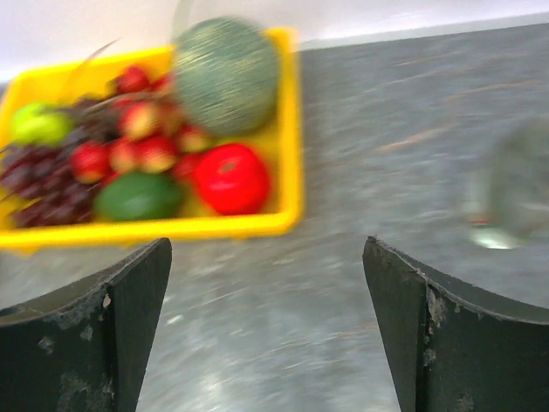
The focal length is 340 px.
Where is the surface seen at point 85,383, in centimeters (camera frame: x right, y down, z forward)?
(-4.6, 4.3, 8.1)

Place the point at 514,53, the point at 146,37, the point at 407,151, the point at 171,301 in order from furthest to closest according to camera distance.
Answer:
the point at 146,37
the point at 514,53
the point at 407,151
the point at 171,301

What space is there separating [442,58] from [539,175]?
10.06 inches

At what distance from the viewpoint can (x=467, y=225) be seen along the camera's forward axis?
1.053 ft

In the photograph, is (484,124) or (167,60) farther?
(167,60)

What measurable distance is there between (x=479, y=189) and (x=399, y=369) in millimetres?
203

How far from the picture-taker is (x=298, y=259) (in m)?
0.34

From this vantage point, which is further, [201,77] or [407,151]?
[407,151]

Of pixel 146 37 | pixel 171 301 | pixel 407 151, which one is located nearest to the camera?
pixel 171 301

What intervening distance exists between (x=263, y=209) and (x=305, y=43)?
0.854 feet

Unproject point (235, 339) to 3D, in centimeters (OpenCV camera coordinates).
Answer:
(-3.6, 12.4, 31.5)

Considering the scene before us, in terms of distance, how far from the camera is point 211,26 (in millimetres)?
318

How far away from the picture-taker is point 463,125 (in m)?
0.37

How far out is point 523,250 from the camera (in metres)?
0.30

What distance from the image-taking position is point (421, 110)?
0.38m

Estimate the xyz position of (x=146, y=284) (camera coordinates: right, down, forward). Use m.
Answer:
(-0.046, 0.028, 0.121)

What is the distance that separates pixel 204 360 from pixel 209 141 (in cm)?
22.9

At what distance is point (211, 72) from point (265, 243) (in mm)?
172

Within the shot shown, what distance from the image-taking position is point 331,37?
458 mm

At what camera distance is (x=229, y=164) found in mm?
310

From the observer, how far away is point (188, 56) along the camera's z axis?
1.030ft

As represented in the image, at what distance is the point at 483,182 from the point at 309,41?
0.31 m

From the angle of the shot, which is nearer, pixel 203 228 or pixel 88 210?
pixel 203 228
